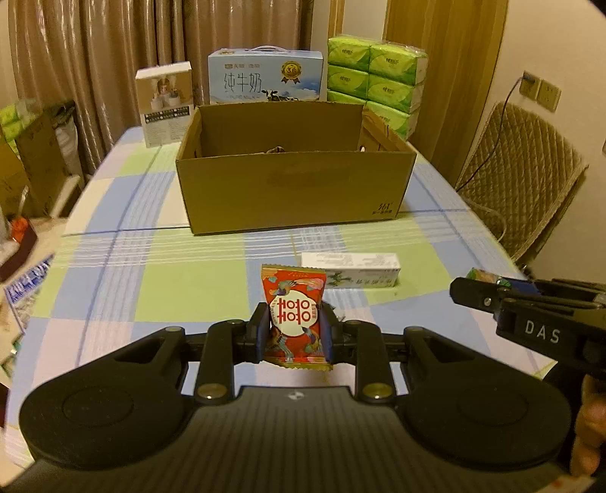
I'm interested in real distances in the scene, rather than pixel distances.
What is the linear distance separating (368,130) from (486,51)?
73.2cm

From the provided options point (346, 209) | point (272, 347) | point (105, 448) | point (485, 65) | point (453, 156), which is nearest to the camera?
point (105, 448)

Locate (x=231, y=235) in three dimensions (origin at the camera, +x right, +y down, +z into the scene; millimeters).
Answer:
(-94, -9, 414)

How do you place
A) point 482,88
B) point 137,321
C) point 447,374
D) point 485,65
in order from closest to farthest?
point 447,374, point 137,321, point 485,65, point 482,88

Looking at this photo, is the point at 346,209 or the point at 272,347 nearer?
the point at 272,347

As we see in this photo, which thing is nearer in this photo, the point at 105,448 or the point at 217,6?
the point at 105,448

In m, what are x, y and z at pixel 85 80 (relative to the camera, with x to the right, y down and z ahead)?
(-1.134, -0.872, 1.020)

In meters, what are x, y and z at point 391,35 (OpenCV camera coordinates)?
(0.274, -0.588, 0.614)

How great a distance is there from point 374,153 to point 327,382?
28.8cm

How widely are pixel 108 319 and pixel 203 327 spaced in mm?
130

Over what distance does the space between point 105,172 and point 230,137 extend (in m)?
0.31

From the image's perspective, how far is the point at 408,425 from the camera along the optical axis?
4.8 centimetres

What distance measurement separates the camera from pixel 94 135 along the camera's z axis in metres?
1.25

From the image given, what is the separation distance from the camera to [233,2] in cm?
99.7

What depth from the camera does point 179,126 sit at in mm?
593

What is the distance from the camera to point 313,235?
1.389 ft

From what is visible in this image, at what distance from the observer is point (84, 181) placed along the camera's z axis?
4.435ft

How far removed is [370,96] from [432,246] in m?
0.47

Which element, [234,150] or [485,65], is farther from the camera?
[485,65]

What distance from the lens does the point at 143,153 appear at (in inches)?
22.79

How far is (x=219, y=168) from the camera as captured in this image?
1.096 feet

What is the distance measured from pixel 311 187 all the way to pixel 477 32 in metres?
0.90

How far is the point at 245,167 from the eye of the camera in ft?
1.11
